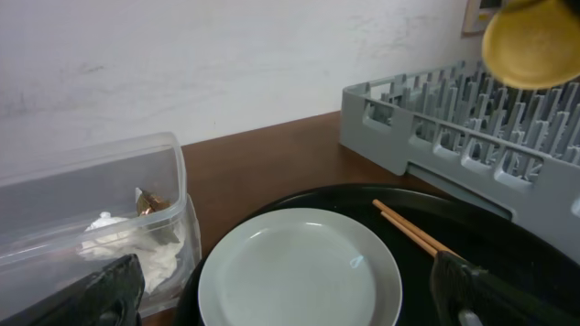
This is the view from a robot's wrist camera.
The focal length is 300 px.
Question: Need the closer of the spot at (562,113) and the spot at (313,95) to the camera.
Answer: Going with the spot at (562,113).

Question: Need the closer of the spot at (17,266) and the spot at (416,135) to the camera.
Answer: Going with the spot at (17,266).

Question: Need the closer of the spot at (311,310) and the spot at (155,50) to the camera.
Answer: Going with the spot at (311,310).

Question: How far apart are the spot at (327,141) and the spot at (416,135) in real space, point to point?
Answer: Somewhere around 185 mm.

Question: the depth at the spot at (327,141)?
Answer: I'd say 585 mm.

